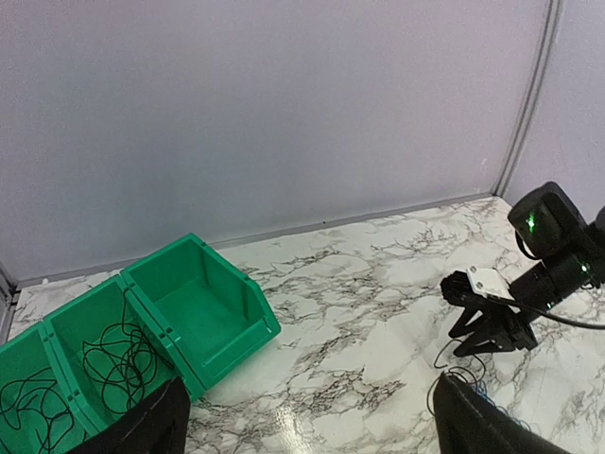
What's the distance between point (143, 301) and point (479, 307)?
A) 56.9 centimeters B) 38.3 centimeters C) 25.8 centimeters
B
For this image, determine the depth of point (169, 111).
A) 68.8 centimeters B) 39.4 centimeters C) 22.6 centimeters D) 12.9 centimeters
B
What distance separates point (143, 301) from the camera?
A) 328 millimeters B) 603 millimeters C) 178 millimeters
A
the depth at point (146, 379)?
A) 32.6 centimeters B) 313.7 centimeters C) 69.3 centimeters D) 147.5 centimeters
A
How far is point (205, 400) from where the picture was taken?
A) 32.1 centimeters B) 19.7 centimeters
A
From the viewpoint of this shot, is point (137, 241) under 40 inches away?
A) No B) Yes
B
